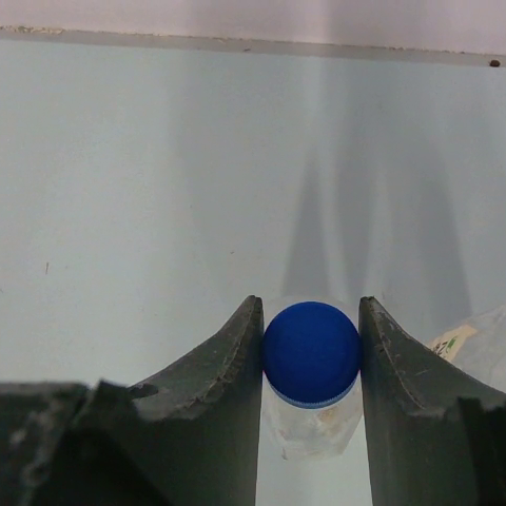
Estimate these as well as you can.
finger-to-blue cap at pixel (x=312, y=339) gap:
25 millimetres.
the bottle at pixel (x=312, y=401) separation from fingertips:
36 millimetres.
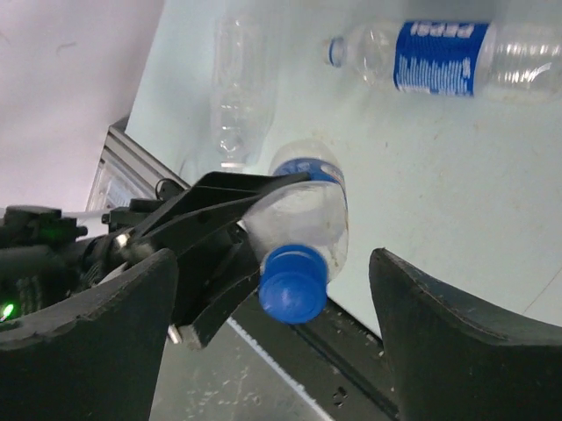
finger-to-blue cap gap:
22 millimetres.
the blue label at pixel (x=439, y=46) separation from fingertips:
286 millimetres.
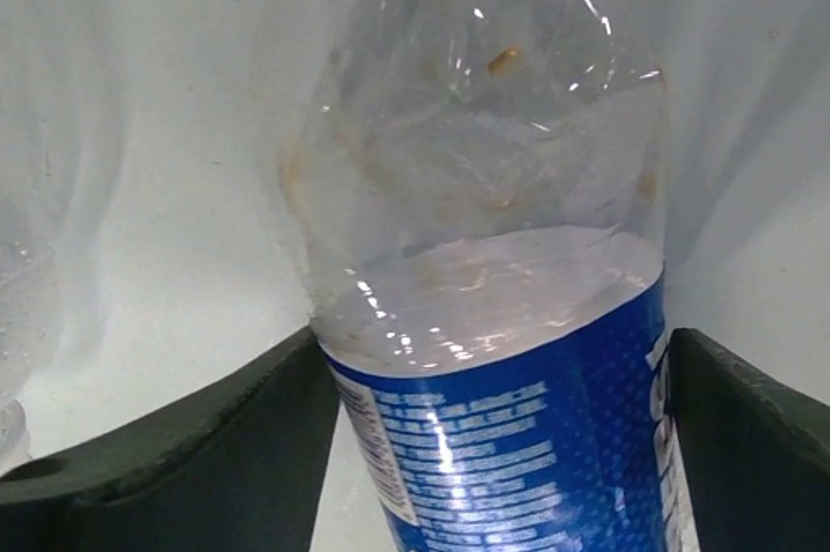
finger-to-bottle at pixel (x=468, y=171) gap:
45 millimetres.
